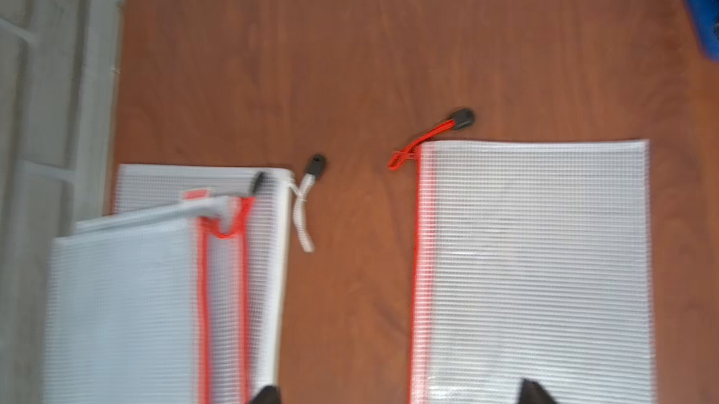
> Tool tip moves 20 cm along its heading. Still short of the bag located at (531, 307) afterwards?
no
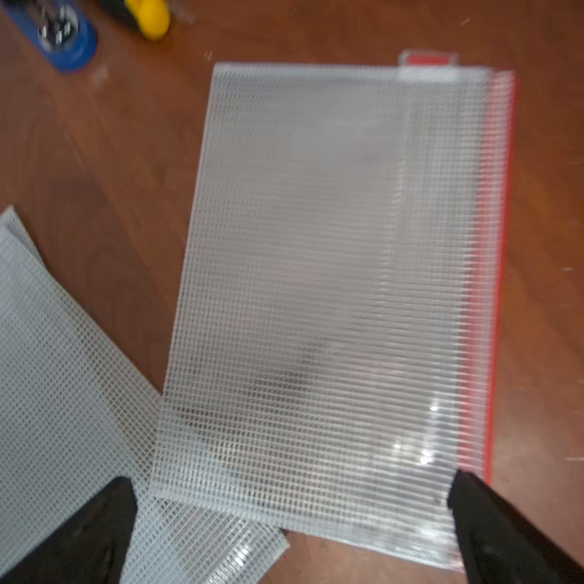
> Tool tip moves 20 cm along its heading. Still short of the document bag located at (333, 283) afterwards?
no
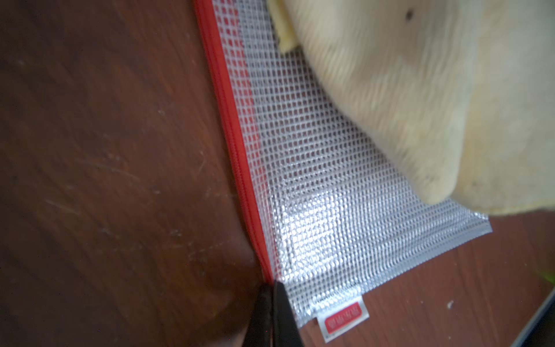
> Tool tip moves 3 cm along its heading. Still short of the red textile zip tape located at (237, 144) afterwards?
no
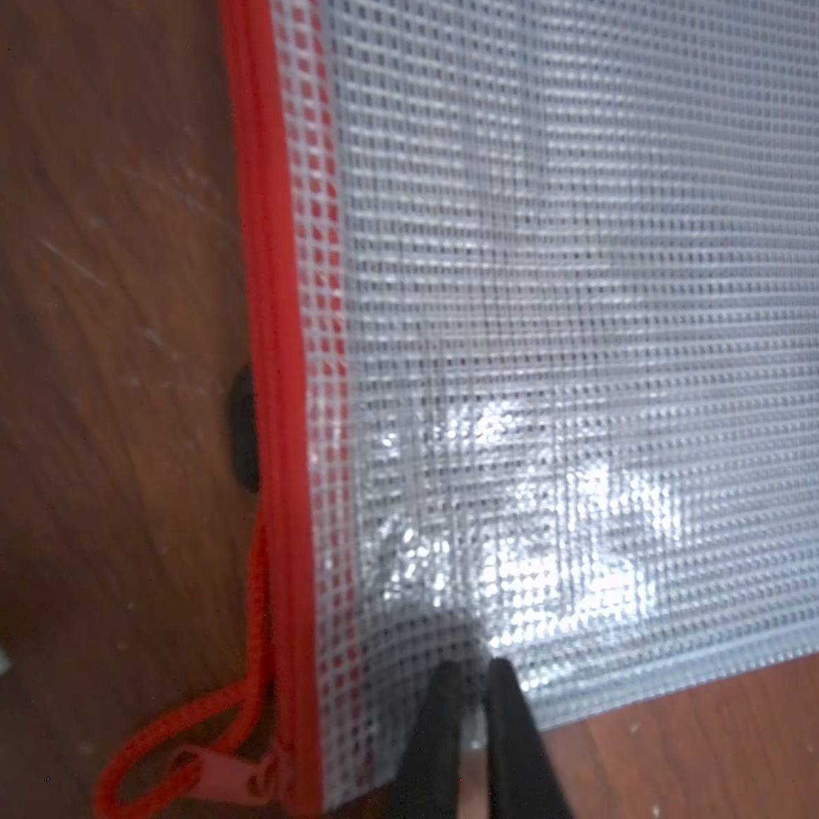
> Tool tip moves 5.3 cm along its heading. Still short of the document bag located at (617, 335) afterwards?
no
